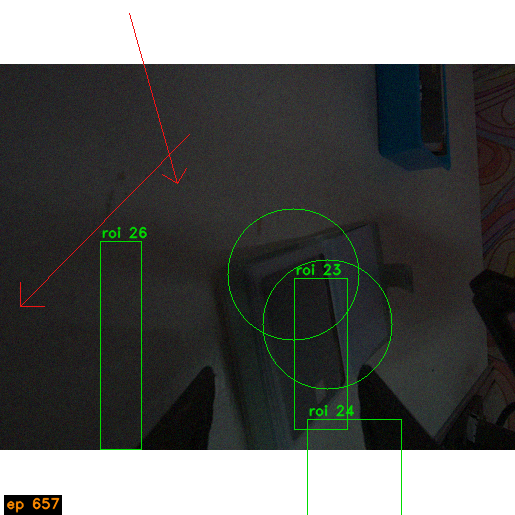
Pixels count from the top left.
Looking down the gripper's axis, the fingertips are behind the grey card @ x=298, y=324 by 0.042 meters.
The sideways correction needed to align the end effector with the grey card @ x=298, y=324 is 0.008 meters right.
